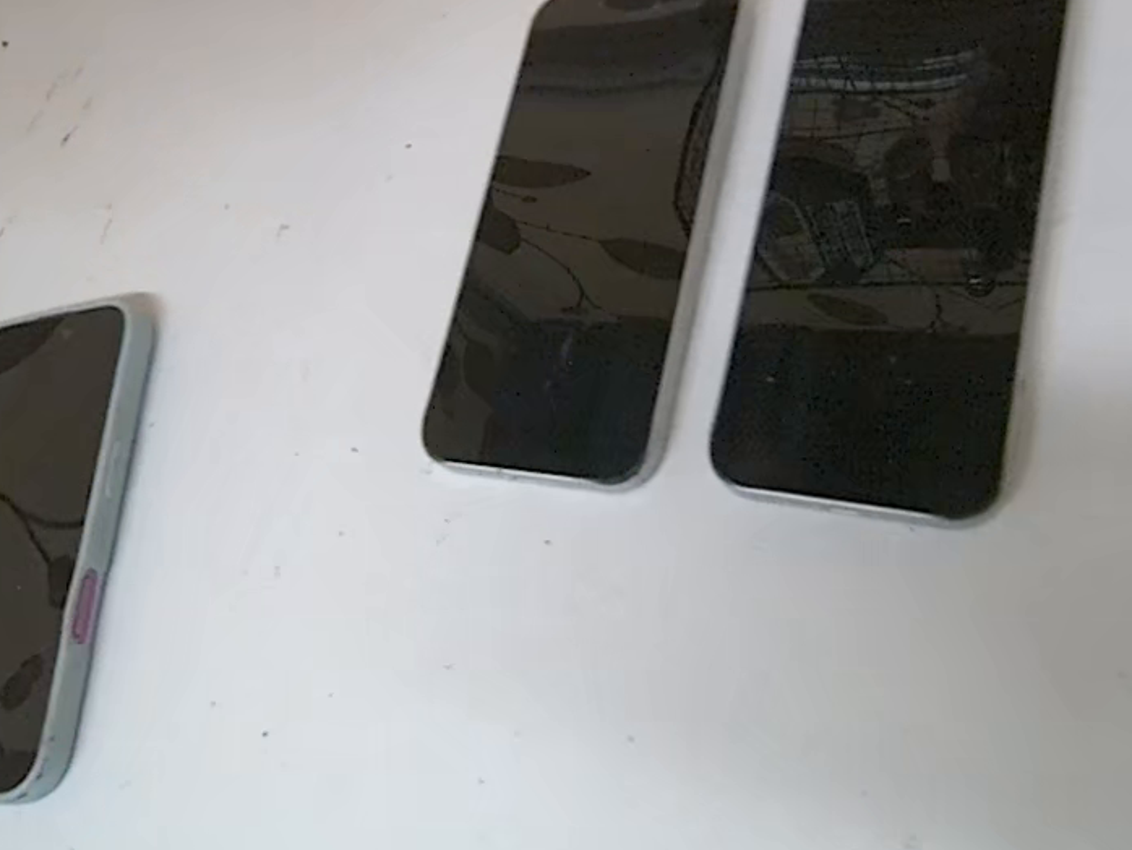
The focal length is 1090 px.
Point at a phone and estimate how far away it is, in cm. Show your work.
Location: (870, 378)
Endpoints: (762, 200), (1034, 239)
Size in the image = sqrt((1034 - 762)^2 + (239 - 200)^2) = 275 px
Actual size: about 6.8 cm
Distance = focal length * actual size / size in the image = 1090 * 6.8 / 275 = 27.0 cm
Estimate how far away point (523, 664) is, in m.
0.275
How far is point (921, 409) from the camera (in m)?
0.254
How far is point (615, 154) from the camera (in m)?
0.313
